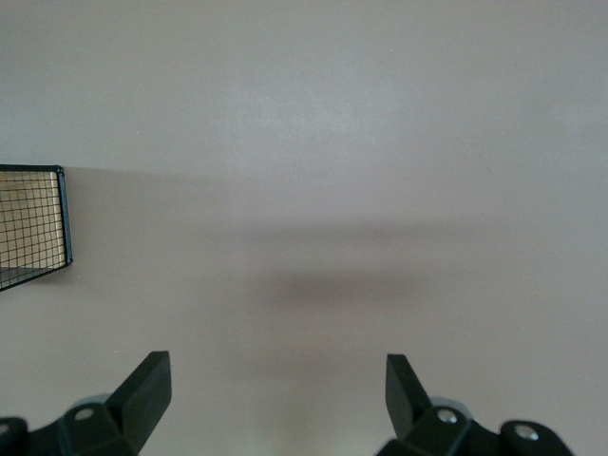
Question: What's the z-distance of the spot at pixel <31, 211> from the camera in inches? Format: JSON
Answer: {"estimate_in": 20.8}

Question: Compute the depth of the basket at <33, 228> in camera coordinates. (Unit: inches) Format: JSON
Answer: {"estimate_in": 21.1}

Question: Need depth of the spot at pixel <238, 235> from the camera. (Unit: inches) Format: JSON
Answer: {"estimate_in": 22.5}

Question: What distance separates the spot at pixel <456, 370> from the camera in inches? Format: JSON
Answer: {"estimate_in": 23.2}

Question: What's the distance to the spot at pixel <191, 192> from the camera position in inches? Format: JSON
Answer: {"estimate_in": 22.2}

